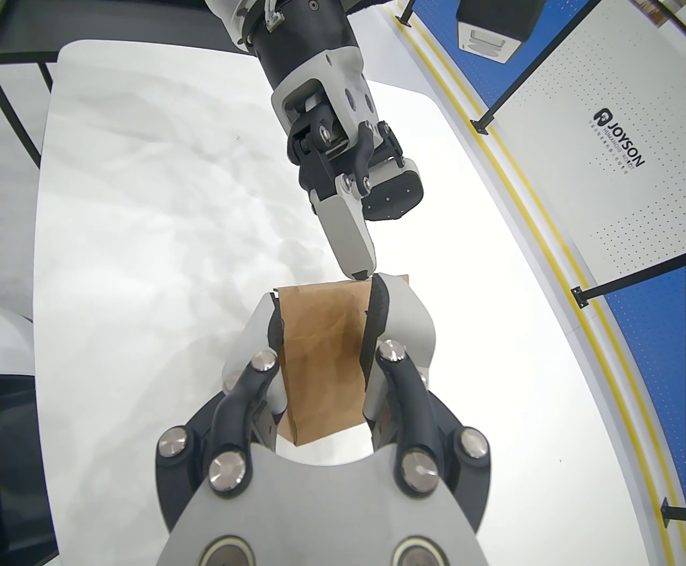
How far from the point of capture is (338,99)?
0.131m

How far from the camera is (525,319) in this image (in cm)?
36.4

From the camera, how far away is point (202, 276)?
230 millimetres

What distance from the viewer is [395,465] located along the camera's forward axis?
0.190ft

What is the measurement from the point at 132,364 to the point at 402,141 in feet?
1.479

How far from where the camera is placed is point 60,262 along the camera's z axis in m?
0.194

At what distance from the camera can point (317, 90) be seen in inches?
5.28

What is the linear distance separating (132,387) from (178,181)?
7.44 inches

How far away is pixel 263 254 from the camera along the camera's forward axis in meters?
0.257

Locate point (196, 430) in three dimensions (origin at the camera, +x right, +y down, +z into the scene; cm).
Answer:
(-3.8, 4.0, 7.4)

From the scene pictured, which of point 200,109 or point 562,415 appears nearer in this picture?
point 200,109

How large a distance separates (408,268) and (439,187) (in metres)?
0.174

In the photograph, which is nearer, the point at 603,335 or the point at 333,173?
the point at 333,173

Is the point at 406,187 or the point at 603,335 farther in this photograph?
the point at 603,335

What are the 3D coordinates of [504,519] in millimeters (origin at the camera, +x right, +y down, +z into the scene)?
(179, 236, 251)

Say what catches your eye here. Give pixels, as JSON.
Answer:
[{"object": "carton", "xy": [321, 355]}]

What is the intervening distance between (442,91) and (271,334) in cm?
254.1

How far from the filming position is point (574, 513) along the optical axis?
284 mm
